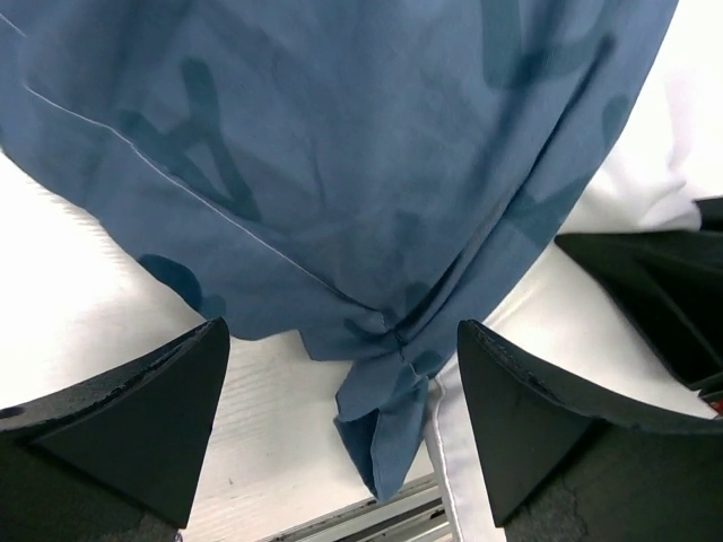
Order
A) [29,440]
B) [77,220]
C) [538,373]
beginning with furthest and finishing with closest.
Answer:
[77,220]
[538,373]
[29,440]

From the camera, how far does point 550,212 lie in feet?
0.64

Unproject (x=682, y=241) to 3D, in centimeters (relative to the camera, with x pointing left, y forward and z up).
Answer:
(-12.4, 16.6, 1.3)

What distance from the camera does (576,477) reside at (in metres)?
0.07

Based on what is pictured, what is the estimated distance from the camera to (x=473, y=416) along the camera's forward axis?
0.428ft

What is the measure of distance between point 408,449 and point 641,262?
153 millimetres

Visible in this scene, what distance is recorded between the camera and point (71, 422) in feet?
0.23

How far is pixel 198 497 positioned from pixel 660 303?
0.816 ft

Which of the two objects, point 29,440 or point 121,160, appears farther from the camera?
point 121,160

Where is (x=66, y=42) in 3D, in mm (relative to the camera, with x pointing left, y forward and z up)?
(101, 153, 81)

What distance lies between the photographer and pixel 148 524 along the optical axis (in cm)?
9.3

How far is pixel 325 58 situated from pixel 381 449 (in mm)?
198

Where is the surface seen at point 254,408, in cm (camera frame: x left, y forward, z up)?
(6.0, 26.0, -7.8)

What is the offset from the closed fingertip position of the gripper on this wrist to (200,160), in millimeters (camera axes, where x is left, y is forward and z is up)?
(58, 28, 63)

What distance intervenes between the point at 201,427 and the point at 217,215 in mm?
92

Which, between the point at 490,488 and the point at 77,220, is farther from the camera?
the point at 77,220

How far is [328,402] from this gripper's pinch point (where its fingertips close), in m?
0.15

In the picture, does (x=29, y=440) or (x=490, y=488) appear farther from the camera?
(x=490, y=488)

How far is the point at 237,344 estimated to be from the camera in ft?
0.83

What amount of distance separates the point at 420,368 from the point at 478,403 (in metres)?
0.10

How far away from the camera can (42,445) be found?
0.06 m

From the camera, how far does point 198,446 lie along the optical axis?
12.0 centimetres

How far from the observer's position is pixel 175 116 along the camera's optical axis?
17.2cm

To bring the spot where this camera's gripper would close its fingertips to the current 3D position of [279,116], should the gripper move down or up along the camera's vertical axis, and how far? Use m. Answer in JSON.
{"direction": "up", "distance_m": 0.080}

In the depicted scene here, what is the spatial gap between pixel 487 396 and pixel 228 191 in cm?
12.8

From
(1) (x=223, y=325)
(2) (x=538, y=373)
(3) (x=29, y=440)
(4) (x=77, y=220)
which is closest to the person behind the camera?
(3) (x=29, y=440)

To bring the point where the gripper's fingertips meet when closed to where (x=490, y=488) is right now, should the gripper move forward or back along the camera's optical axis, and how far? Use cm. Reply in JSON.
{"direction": "back", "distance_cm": 3.5}
